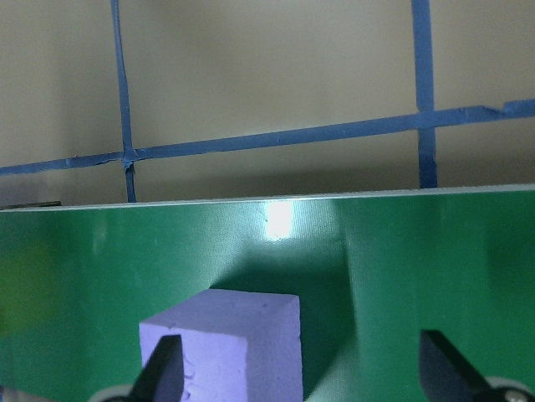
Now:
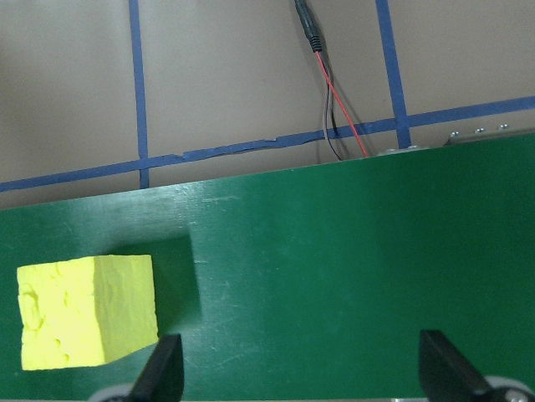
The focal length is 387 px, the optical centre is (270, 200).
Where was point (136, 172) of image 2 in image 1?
[412, 132]
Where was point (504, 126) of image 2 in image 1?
out of view
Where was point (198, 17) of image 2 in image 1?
out of view
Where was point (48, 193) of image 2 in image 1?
[269, 157]
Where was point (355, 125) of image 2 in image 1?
out of view
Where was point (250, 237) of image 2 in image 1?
out of view
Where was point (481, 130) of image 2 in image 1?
out of view
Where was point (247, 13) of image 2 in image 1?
out of view
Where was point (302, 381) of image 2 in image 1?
out of view
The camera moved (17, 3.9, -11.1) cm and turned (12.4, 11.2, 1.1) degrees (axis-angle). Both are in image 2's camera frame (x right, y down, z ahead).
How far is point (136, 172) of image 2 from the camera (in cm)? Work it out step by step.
Match in image 1: (412, 132)
Lens distortion: small
With the camera's turn undone = (412, 132) rotated by (-12.4, -11.2, -1.1) degrees = (329, 216)
Shift in x = 329 - 136 = 193 px
Pixels from centre = 329 - 270 = 59 px
Depth = (focal length × move right - pixels from centre × move ahead) / shift = (387 × 17 - 59 × (-11.1)) / 193 = (6579 - (-654.9)) / 193 = 7233.9 / 193 = 37.5 cm
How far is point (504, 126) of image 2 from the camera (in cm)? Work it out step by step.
Match in image 1: out of view, so can't triangulate
Estimated depth ≈ 30.1 cm
